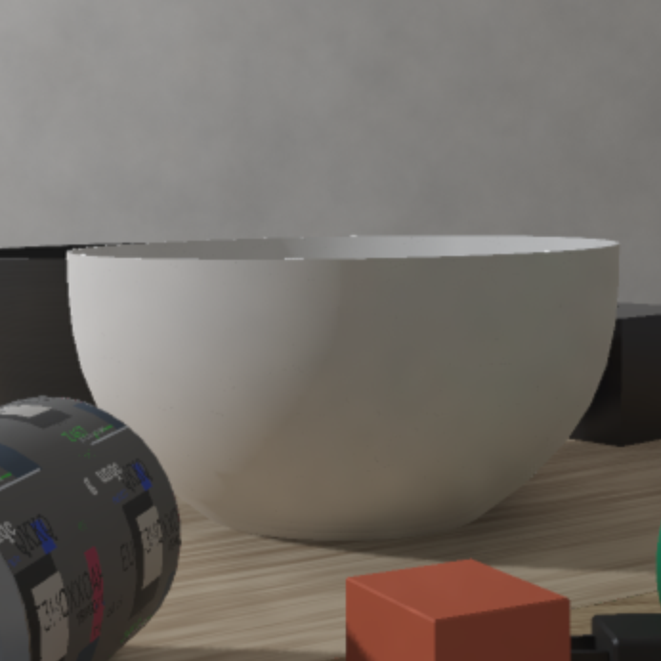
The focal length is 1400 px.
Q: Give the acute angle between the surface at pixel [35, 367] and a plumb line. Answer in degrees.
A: 16°.
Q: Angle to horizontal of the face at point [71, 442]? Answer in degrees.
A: 32°.
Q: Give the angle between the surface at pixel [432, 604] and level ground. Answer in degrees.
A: 0°.
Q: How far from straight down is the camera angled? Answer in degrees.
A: 84°.
